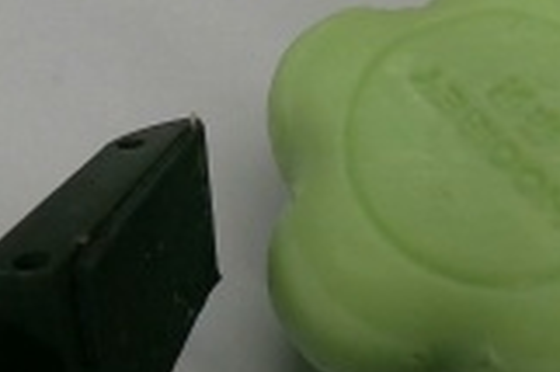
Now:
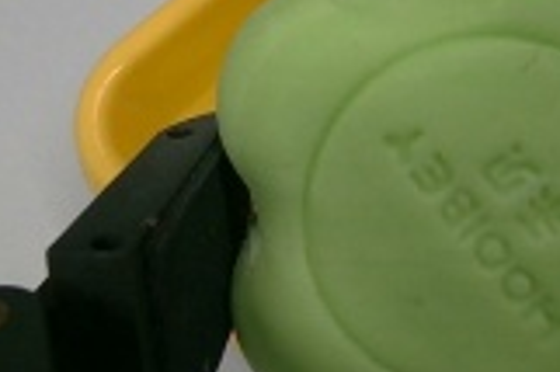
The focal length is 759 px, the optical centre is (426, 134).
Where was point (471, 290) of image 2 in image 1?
moved
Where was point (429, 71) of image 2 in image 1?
moved
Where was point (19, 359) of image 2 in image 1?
on the gripper
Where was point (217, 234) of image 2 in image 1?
on the gripper
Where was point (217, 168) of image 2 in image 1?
on the gripper
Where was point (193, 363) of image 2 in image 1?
on the gripper
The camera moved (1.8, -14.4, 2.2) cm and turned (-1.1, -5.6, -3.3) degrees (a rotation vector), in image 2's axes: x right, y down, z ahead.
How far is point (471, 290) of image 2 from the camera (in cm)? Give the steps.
Same point in image 1: it moved, so can't triangulate
Estimated depth ~ 7.5 cm
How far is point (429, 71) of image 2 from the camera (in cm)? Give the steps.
Same point in image 1: it moved, so can't triangulate
Estimated depth ~ 7.2 cm
